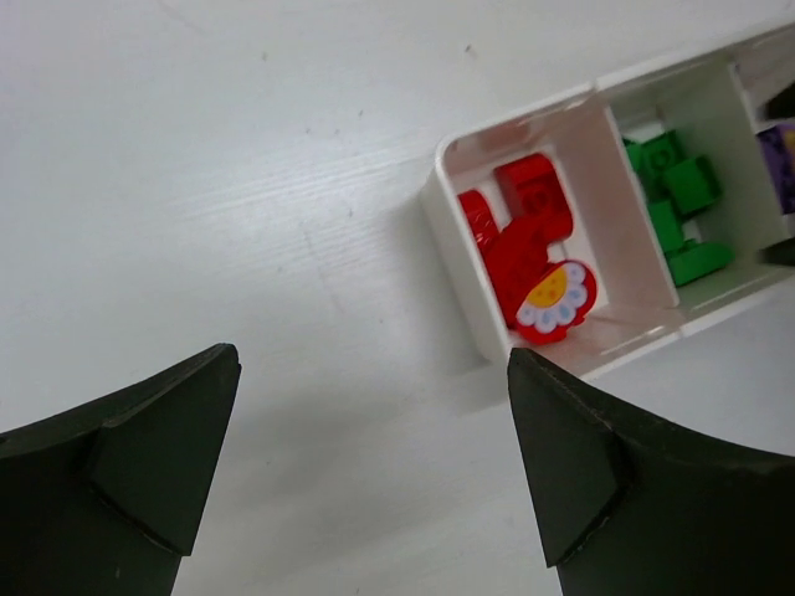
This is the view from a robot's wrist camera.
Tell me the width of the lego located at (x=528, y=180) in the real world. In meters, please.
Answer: 0.035 metres
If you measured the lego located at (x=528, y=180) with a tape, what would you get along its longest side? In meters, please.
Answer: 0.057 metres
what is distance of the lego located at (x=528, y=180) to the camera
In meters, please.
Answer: 0.315 metres
